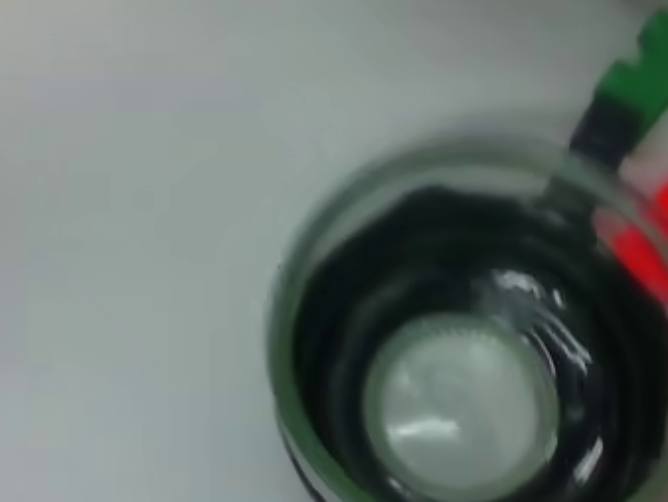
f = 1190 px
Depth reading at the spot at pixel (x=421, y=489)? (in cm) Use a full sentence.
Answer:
In this image, the depth of the spot at pixel (x=421, y=489) is roughly 24.0 cm.
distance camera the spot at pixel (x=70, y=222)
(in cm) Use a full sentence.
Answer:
From the lens, the spot at pixel (x=70, y=222) is about 26.6 cm away.
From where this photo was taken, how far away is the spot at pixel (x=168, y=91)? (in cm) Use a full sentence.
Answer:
Measured from the camera, the spot at pixel (x=168, y=91) is 27.7 cm away.
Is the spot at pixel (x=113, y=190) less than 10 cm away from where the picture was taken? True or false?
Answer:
False
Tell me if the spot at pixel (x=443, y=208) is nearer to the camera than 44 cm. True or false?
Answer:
True
